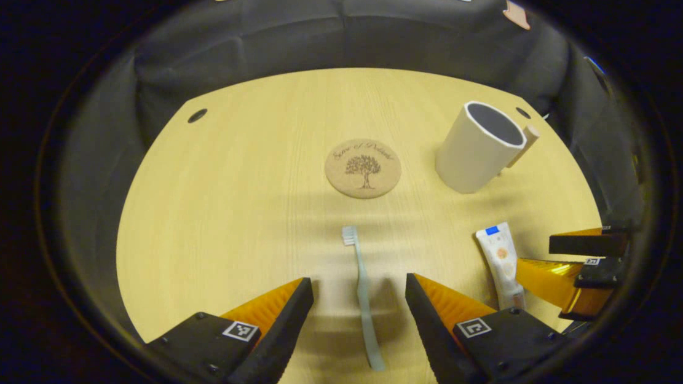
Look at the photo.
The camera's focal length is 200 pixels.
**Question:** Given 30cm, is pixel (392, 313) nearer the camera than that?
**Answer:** yes

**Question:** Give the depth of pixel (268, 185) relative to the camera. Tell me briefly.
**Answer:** I'd say 22.9cm.

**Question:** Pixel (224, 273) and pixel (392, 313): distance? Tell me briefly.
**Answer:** ~18.6cm

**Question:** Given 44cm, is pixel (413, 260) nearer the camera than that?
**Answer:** yes

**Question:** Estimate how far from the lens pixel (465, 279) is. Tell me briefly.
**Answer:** Somewhere near 16.2cm.

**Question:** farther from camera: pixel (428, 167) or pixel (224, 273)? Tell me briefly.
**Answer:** Looks like pixel (428, 167).

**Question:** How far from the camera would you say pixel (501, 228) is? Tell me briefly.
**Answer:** 17.1cm from the camera.

